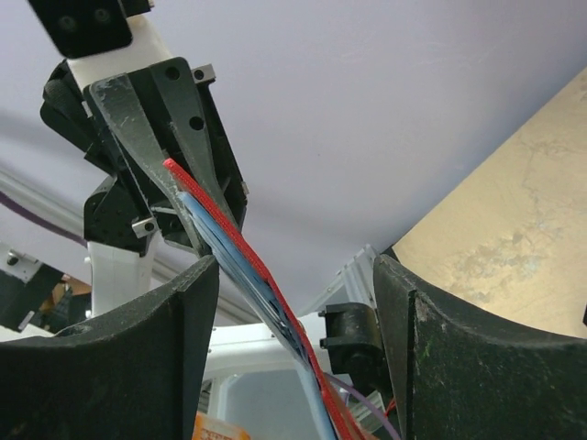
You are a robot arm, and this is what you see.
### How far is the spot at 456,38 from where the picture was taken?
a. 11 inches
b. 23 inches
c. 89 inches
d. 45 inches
b

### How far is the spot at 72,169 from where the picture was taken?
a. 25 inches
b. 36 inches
a

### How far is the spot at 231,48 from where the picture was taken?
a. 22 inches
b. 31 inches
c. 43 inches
a

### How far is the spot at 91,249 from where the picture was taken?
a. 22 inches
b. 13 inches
b

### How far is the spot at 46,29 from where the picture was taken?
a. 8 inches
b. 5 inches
a

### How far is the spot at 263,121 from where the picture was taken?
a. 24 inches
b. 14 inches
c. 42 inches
a

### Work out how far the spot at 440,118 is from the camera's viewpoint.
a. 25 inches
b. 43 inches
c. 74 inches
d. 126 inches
a

